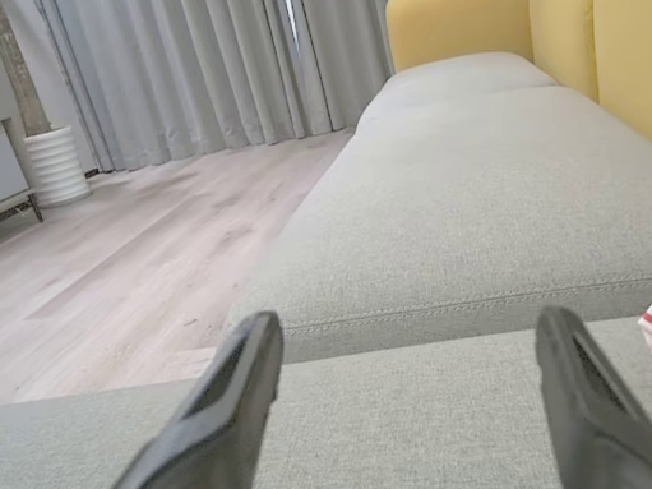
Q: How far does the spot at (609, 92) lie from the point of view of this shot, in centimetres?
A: Its depth is about 130.4 cm.
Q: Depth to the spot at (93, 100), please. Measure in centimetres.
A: About 397.9 cm from the camera.
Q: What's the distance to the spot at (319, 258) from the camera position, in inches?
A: The camera is 26.4 in from the spot at (319, 258).
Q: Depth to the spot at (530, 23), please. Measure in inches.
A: 98.2 in from the camera.
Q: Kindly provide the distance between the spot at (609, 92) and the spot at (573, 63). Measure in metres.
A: Around 0.329 m.
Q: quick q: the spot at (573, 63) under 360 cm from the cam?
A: Yes
